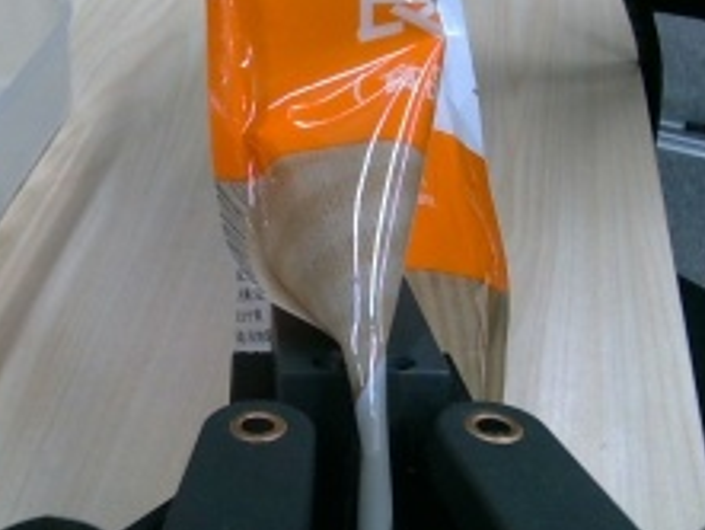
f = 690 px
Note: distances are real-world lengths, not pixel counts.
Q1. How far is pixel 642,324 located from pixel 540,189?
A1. ~0.073 meters.

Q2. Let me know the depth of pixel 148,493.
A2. ~0.199 meters.

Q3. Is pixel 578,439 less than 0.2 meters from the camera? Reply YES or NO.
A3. NO.

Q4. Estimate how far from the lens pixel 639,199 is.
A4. ~0.322 meters.

